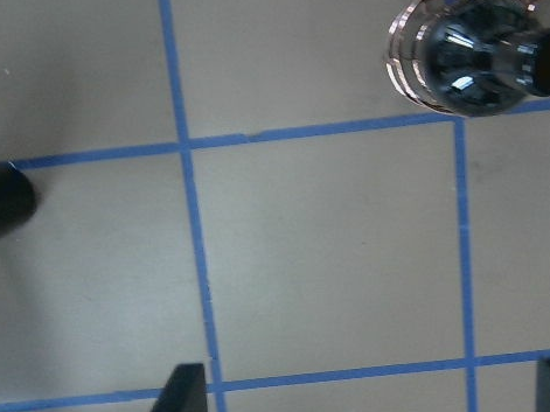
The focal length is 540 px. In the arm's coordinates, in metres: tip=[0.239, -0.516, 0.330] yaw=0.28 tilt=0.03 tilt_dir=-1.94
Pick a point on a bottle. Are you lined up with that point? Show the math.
Bottle: pixel (489, 56)
Where the gripper would land: (348, 194)
Gap right in the image ~ 0.069 m
Gap up in the image ~ 0.103 m
Image right, in the arm's axes = (cos(yaw), sin(yaw)) = (cos(0.28), sin(0.28)) = (0.961, 0.276)
Image up, in the arm's axes = (-sin(yaw), cos(yaw)) = (-0.276, 0.961)
Move = gap right * image right + gap up * image up = 0.069 * (0.961, 0.276) + 0.103 * (-0.276, 0.961) = (0.038, 0.118) m
New position = tip + move = (0.239, -0.516) + (0.038, 0.118) = (0.277, -0.398) m
Distance to move = sqrt(0.038**2 + 0.118**2) = 0.124 m
Lined up (within 0.02 m)? 0.124 >= 0.02, so no
